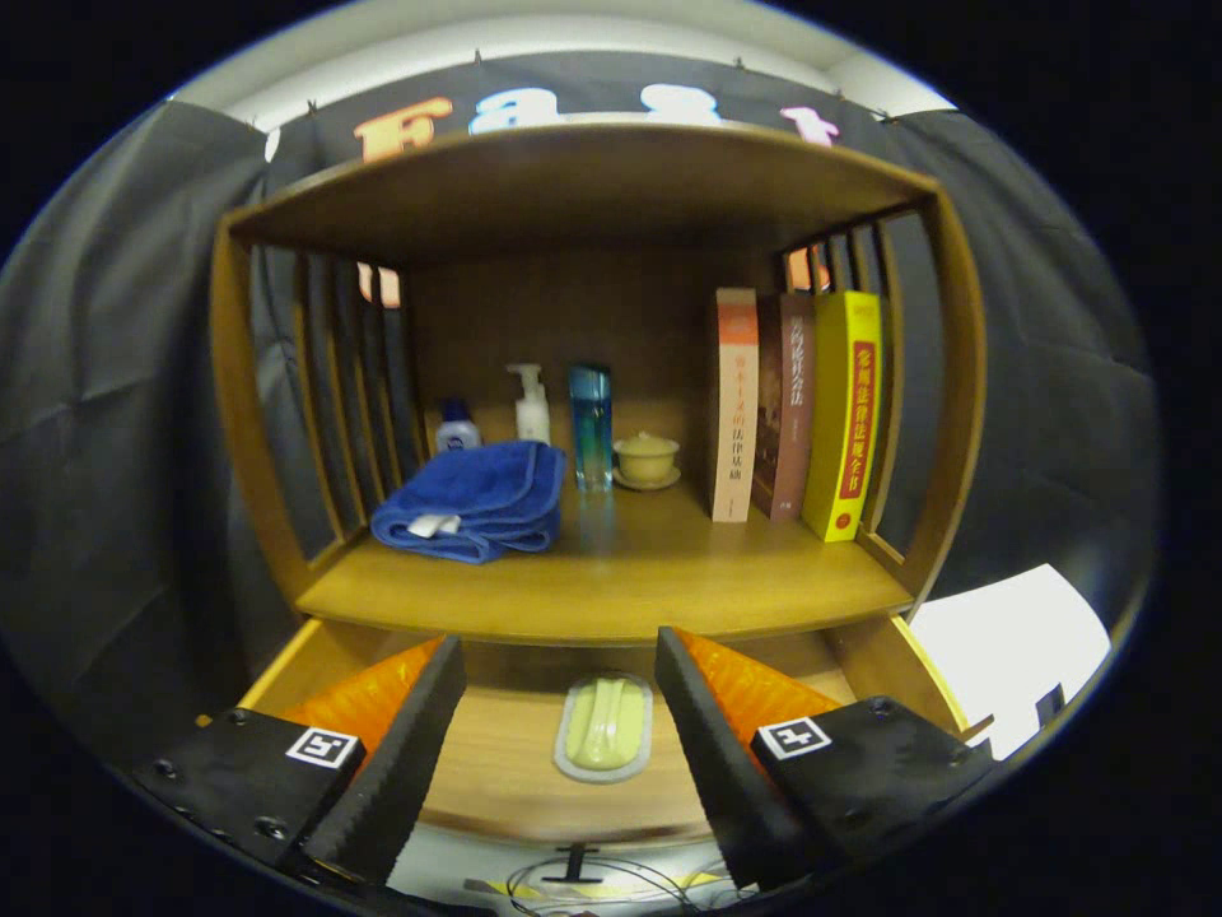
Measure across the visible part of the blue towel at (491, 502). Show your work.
Physical size ≈ 21.8 cm
Endpoints: (372, 520), (558, 493)
Size in the image = √((558 − 372)² + (520 − 493)²) = 188 px
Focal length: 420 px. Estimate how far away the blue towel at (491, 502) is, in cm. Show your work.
Distance = focal length × physical size / size in the image = 420 × 21.8 / 188 = 48.7 cm
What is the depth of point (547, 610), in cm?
34.4
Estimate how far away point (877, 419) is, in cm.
33.3
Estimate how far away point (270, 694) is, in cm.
25.6
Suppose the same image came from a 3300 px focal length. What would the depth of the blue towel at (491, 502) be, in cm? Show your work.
Distance = focal length × physical size / size in the image = 3300 × 21.8 / 188 = 382.7 cm
